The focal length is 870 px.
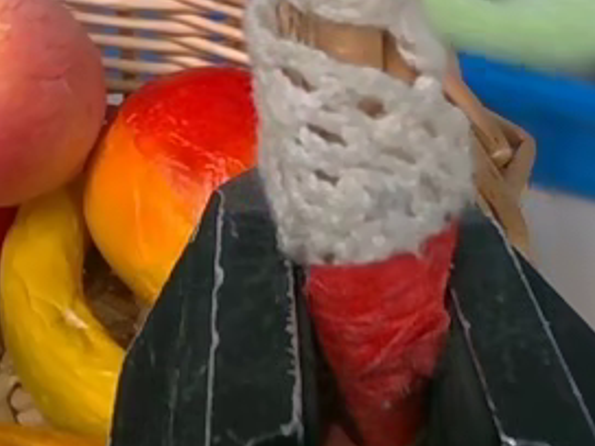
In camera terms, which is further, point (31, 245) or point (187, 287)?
point (31, 245)

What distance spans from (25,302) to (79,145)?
0.152ft

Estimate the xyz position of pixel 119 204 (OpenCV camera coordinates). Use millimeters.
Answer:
(-43, -5, 211)

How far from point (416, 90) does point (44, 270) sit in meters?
0.16

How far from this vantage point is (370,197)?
6.4 centimetres

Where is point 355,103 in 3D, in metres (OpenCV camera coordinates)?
(0.004, -0.009, 0.062)

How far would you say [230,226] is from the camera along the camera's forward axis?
0.07 metres

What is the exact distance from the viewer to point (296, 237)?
0.222 ft

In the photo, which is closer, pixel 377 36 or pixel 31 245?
pixel 377 36

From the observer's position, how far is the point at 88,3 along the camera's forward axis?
0.26 m

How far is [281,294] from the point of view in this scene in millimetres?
66

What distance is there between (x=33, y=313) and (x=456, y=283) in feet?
0.49

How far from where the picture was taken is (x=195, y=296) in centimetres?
6.6

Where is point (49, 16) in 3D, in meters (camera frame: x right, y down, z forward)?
(-0.061, -0.050, 0.204)

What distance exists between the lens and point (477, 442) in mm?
63

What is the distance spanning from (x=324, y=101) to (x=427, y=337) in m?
0.02

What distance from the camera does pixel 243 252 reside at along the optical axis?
69mm

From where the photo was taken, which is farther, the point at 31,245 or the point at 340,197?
the point at 31,245

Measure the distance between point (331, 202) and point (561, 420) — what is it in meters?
0.02

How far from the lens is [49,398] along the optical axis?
18.9 cm
